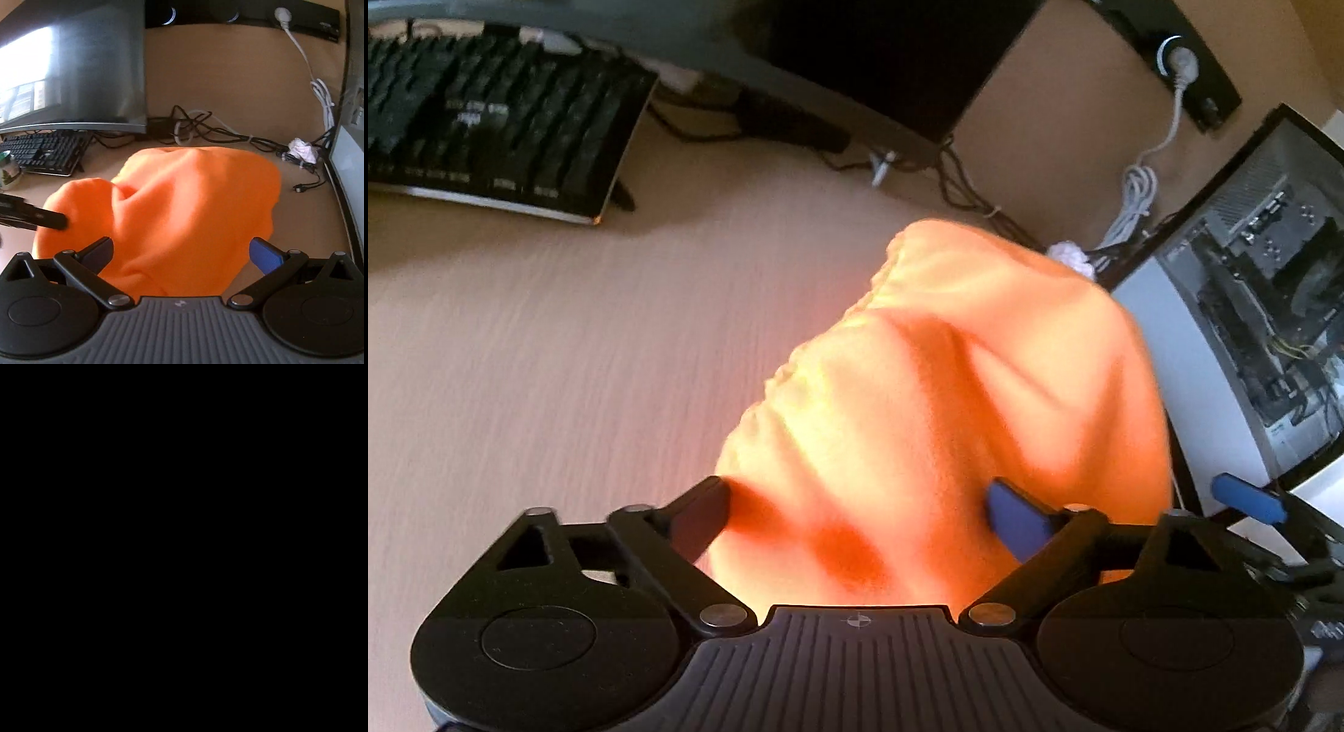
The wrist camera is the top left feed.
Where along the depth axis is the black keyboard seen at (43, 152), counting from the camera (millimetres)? About 437 mm
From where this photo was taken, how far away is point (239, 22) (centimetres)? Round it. About 33 cm
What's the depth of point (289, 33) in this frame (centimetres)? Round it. About 27 cm
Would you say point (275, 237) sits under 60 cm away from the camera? Yes
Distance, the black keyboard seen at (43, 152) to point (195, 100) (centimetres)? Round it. About 40 cm
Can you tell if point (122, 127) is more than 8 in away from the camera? Yes
